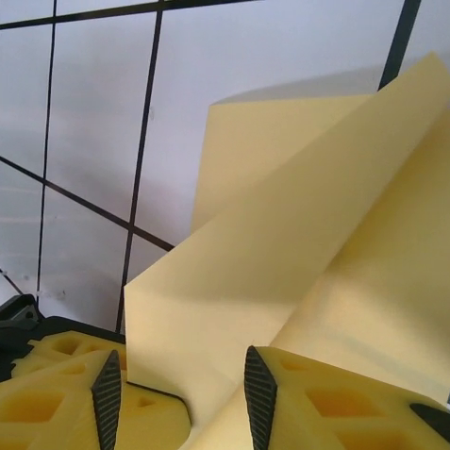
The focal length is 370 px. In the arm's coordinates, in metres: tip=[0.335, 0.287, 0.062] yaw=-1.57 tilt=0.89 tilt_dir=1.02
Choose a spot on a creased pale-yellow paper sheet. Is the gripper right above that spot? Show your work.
Creased pale-yellow paper sheet: at (187, 341)
Spot straight below the gripper: (276, 329)
Gap right in the picture ~ -0.026 m
Gap up in the picture ~ -0.007 m
Picture right, in the arm's axes = (cos(yaw), sin(yaw)) = (cos(-1.57), sin(-1.57)) = (0.001, -1.000)
Picture up, in the arm's axes = (-sin(yaw), cos(yaw)) = (1.000, 0.001)
Move = gap right * picture right + gap up * picture up = -0.026 * (0.001, -1.000) + (-0.007) * (1.000, 0.001) = (-0.007, 0.026) m
Goal = tip + move = (0.335, 0.287) + (-0.007, 0.026) = (0.328, 0.313) m
Length of the move = sqrt((-0.007)**2 + 0.026**2) = 0.027 m
Lined up (within 0.02 m)? 0.027 >= 0.02, so no
